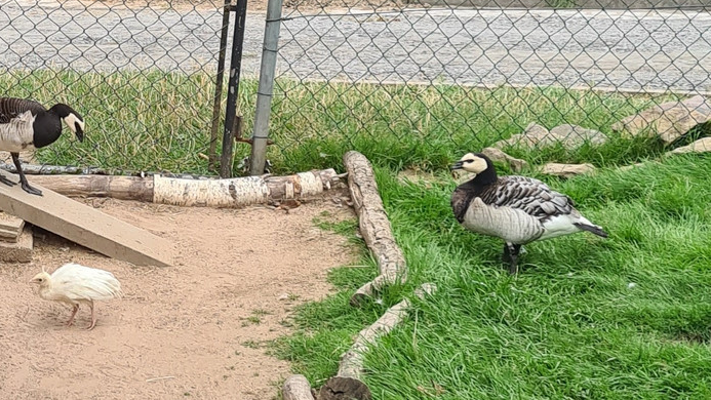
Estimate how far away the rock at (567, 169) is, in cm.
611.3
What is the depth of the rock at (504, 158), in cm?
618.8
